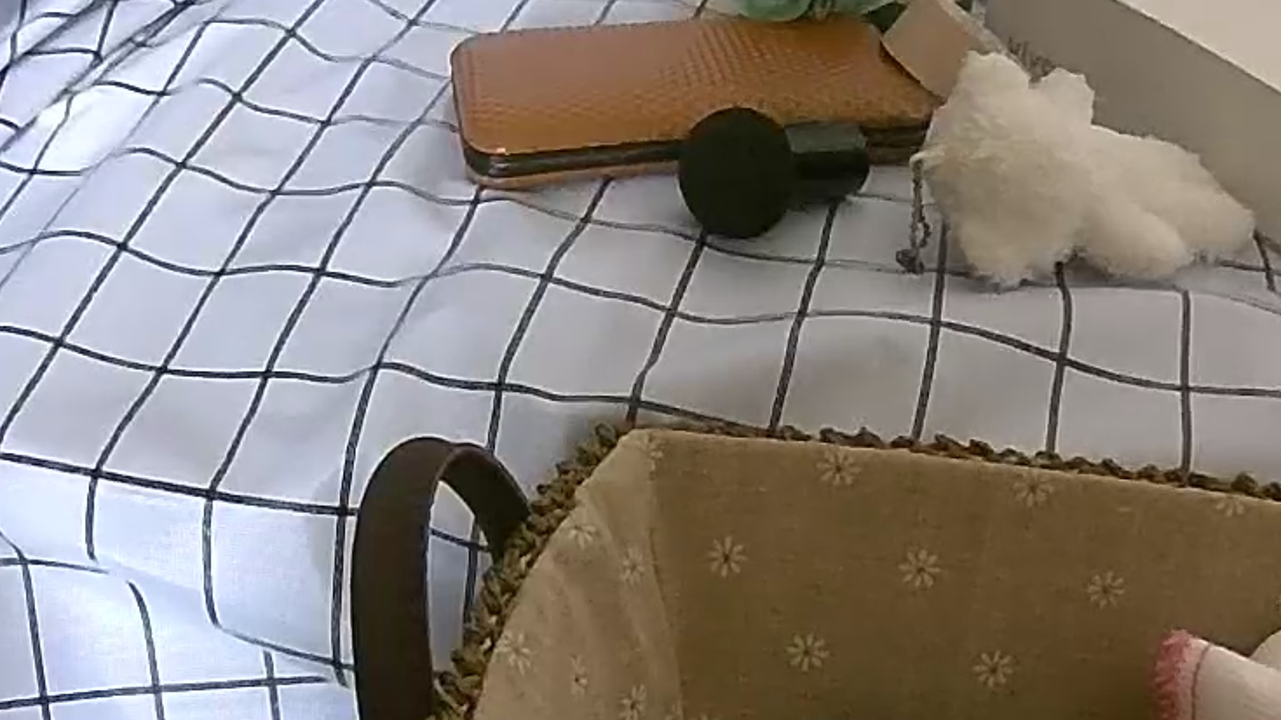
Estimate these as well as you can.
> If the image were rotated by four quarter turns, would the fluffy white plush sit on the right or left?
right
> If the left and right halves of the photo were swapped, would the part of the checked cloth at pixel (176, 194) end up in the right half?
yes
> If the robot turned its wrist camera as little as possible so that the fluffy white plush just slipped out of view, would it turn left or right?
left
